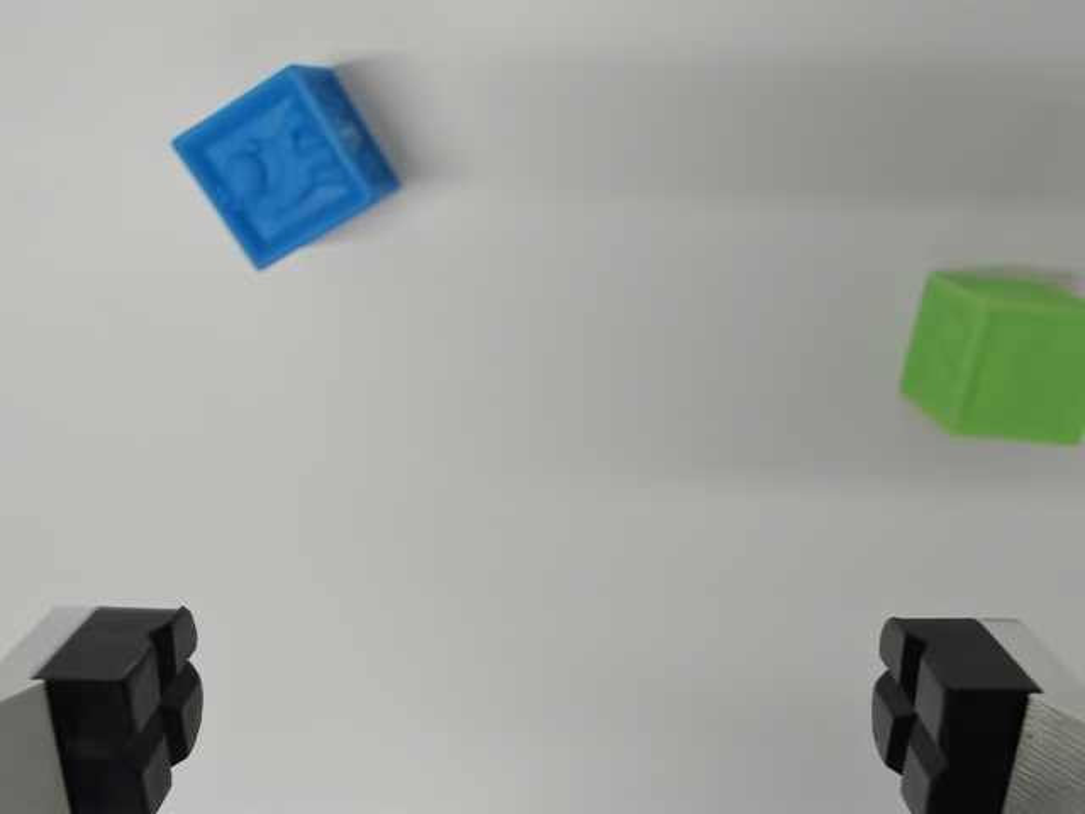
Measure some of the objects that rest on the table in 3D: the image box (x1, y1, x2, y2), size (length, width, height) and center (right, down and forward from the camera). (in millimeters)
1. blue cube: [173, 66, 398, 268]; [58, 53, 51]; [-94, -95, 340] mm

